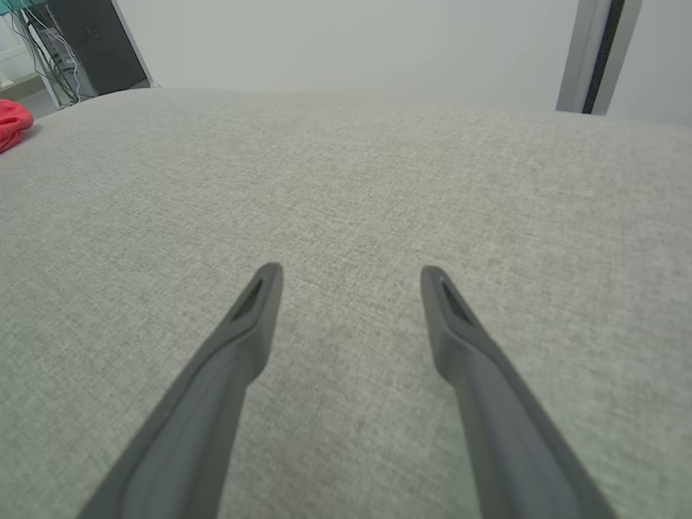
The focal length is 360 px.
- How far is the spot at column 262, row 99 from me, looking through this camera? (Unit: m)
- 0.337 m or so.
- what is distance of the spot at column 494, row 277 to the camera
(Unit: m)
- Depth: 0.127 m.
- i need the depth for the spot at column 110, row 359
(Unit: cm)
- It's about 12.7 cm away.
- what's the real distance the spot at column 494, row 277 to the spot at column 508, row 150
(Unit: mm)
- approx 104 mm
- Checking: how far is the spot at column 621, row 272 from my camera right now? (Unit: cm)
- Roughly 12.0 cm.
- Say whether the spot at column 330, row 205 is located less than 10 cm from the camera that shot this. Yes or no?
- no
